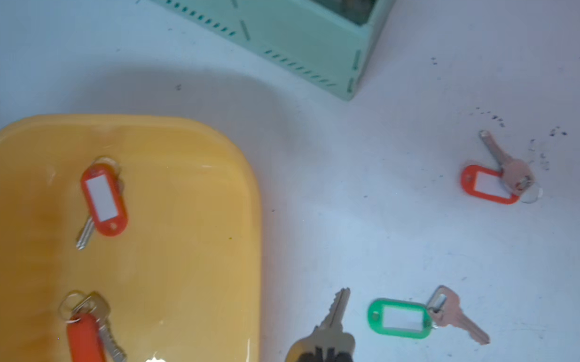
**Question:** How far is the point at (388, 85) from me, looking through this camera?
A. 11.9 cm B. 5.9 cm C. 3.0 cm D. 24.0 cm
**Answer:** D. 24.0 cm

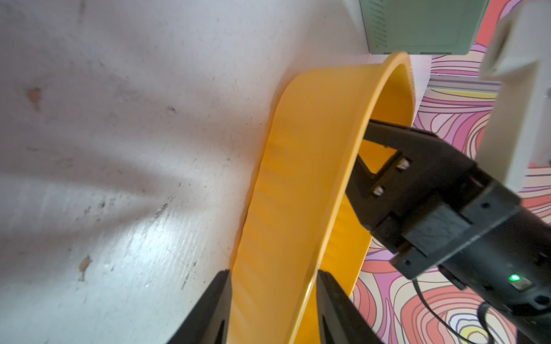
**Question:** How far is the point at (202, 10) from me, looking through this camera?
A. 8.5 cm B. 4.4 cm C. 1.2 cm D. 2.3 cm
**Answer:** A. 8.5 cm

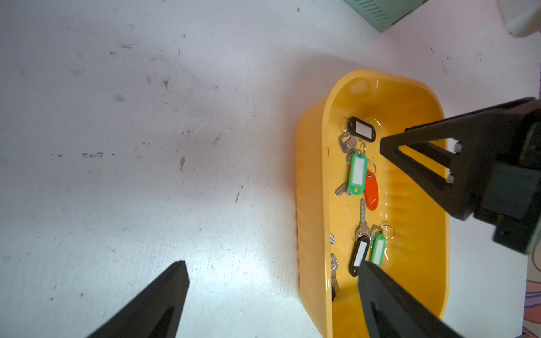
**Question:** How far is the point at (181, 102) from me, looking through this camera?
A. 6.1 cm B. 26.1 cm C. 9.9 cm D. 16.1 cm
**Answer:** D. 16.1 cm

